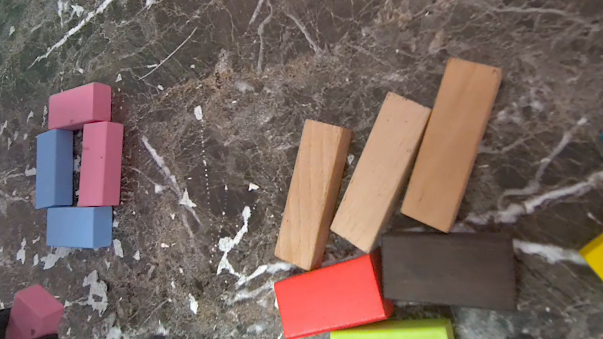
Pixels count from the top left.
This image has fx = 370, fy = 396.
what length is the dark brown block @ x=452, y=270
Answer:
Around 6.0 cm
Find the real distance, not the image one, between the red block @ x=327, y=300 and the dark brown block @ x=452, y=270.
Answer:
Around 6.7 cm
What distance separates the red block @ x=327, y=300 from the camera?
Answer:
Around 19.4 cm
